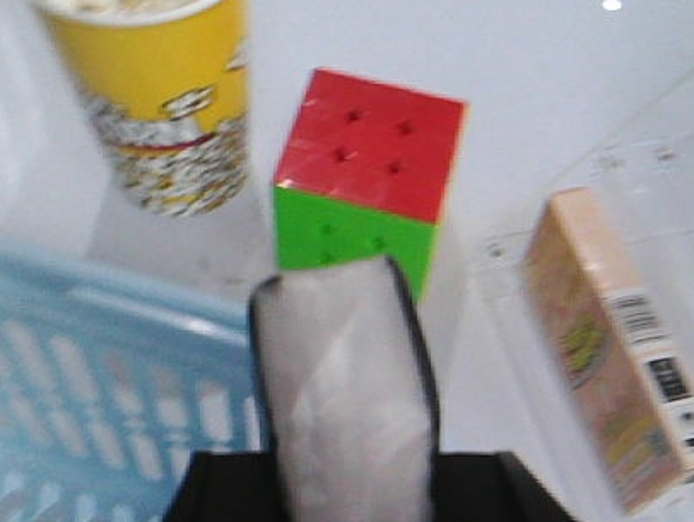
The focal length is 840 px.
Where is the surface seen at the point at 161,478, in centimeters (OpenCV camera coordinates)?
(-8.9, 10.5, 40.2)

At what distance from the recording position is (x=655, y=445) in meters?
0.387

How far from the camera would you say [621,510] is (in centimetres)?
44.0

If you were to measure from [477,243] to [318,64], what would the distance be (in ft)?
0.583

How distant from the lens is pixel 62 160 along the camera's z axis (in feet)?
1.765

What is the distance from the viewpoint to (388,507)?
3.95 inches

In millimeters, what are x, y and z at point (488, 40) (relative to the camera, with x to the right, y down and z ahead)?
(102, -159, 619)

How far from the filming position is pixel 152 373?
304 millimetres

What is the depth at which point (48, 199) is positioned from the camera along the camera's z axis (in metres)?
0.521

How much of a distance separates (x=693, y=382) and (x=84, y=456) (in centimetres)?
28.9

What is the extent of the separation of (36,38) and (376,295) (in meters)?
0.551

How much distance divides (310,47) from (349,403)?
527mm

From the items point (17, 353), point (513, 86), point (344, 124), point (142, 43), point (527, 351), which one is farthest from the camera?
point (513, 86)

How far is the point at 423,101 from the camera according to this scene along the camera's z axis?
1.513 feet

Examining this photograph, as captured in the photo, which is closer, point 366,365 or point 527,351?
point 366,365

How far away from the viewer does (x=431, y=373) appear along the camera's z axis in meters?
0.109

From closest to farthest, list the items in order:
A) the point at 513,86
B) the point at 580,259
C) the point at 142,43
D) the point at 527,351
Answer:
1. the point at 142,43
2. the point at 580,259
3. the point at 527,351
4. the point at 513,86

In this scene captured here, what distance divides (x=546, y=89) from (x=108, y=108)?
0.312 meters

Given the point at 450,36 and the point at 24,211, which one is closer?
the point at 24,211

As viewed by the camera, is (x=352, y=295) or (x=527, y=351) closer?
(x=352, y=295)

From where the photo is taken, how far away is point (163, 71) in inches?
15.70

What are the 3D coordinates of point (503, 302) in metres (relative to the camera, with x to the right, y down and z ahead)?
(0.093, 0.024, 0.500)
